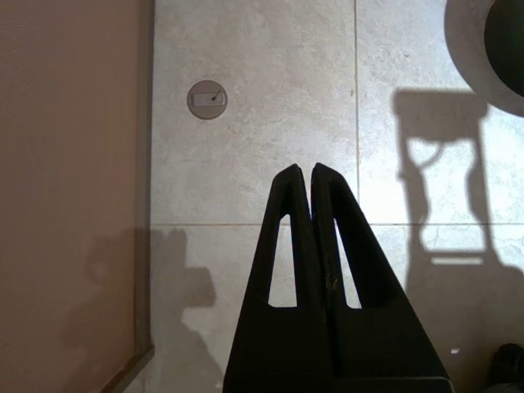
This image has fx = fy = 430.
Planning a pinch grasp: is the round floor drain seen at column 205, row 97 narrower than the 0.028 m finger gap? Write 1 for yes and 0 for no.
0
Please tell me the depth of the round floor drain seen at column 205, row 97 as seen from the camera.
0.629 m.
